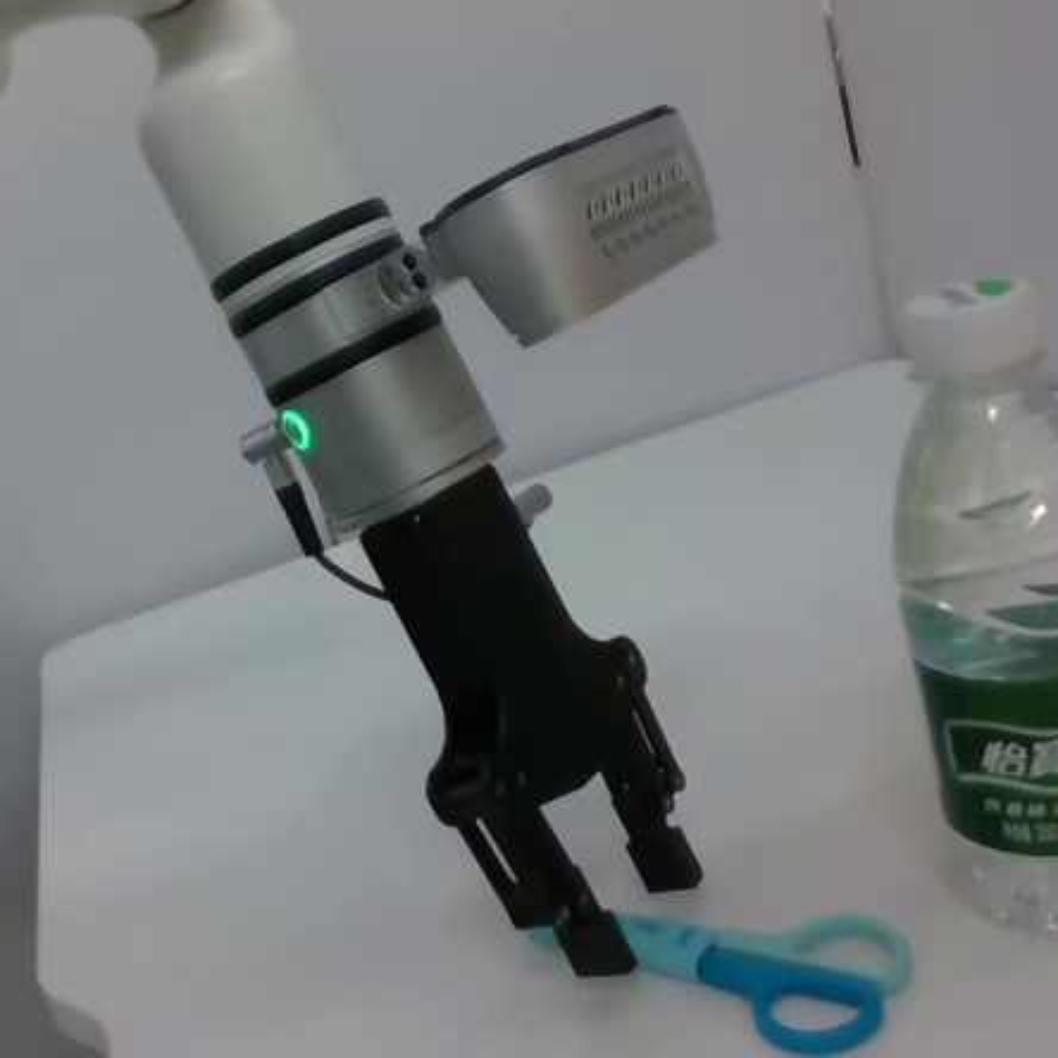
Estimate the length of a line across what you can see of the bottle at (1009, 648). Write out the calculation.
Actual span: about 18.0 cm
Opposite edges: (1009, 279), (1009, 920)
Span in the image = 920 - 279 = 641 px
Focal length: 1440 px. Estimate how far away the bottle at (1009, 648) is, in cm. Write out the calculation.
Distance from the camera = focal length * actual span / span in the image = 1440 * 18.0 / 641 = 40.4 cm
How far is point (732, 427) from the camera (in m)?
0.956
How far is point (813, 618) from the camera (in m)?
0.645
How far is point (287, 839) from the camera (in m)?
0.584
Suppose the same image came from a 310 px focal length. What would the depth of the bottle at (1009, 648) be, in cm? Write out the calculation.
Distance from the camera = focal length * actual span / span in the image = 310 * 18.0 / 641 = 8.7 cm
